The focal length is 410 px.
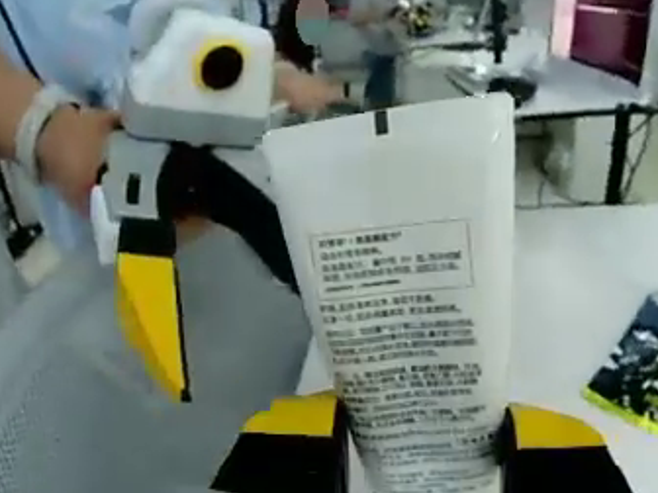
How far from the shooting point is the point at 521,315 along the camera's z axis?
338mm

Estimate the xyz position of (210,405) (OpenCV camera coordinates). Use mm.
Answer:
(-100, 128, 310)

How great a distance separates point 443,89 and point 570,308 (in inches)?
58.00

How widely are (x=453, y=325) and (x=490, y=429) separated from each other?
35 millimetres

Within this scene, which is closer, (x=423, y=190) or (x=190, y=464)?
(x=423, y=190)

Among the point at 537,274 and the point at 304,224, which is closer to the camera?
the point at 304,224

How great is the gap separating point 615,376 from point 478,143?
0.284 metres

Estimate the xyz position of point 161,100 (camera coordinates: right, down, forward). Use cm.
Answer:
(-8.0, -6.4, 17.3)

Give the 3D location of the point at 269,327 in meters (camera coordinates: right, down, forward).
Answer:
(-0.058, 0.076, 0.384)

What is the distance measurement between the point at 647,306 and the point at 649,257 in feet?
0.312

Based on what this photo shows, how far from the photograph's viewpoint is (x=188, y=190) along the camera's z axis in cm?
20.9

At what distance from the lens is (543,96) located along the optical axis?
0.517 m

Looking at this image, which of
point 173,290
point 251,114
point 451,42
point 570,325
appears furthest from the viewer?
point 451,42

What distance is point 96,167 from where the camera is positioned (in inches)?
7.71

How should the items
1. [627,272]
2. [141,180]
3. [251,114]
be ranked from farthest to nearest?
[627,272], [251,114], [141,180]

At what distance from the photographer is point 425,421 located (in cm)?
9.8

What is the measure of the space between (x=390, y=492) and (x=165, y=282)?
98mm

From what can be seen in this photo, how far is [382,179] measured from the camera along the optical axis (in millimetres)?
84

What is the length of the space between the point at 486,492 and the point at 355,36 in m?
2.386

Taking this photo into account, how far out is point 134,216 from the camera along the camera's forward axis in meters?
0.161

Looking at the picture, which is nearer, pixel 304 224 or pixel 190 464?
pixel 304 224

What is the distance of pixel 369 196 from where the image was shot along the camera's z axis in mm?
85

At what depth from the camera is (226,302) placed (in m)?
0.418
